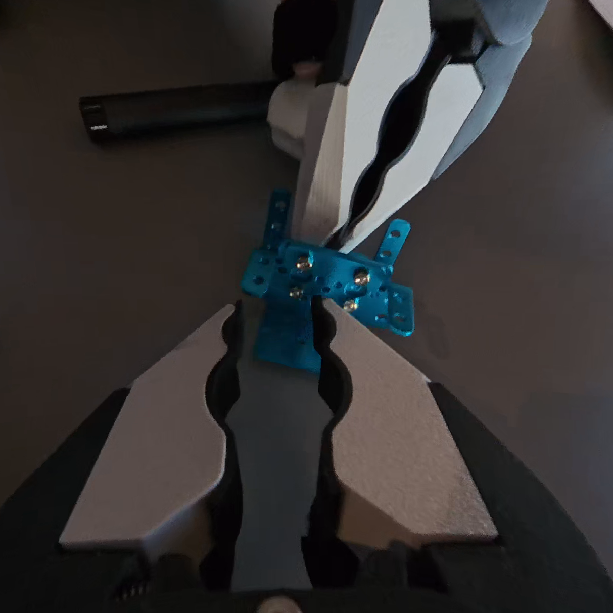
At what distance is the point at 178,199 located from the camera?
182mm

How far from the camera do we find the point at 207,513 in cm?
6.6

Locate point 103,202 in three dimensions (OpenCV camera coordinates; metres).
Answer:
(-0.086, -0.042, 0.171)

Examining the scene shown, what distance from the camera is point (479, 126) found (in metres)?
0.179

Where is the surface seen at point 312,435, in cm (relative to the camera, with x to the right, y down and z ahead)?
(0.1, 5.0, 15.2)

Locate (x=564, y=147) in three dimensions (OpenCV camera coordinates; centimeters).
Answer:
(16.0, -9.7, 27.6)

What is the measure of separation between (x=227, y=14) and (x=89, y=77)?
0.305ft

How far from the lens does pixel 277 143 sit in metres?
0.182

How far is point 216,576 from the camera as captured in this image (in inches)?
4.83

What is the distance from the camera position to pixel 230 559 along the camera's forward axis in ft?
0.413

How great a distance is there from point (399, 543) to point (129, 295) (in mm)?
133

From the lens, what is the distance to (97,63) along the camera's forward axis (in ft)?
0.665

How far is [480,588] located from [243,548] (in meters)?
0.096

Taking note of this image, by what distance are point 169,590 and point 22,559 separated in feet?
0.078

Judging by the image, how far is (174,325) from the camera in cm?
15.6

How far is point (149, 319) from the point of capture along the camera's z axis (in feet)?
0.507
